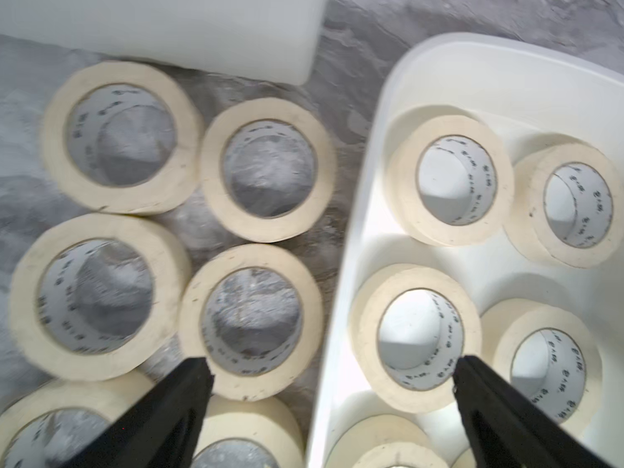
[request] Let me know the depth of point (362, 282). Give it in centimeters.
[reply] 27.5 centimeters.
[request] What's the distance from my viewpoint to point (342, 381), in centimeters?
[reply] 27.2 centimeters.
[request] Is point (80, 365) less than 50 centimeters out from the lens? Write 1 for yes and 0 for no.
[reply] 1
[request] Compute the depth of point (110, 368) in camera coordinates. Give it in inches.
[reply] 8.9 inches.
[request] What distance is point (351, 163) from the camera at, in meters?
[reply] 0.277 meters.
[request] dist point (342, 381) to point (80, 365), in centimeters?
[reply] 20.8 centimeters.
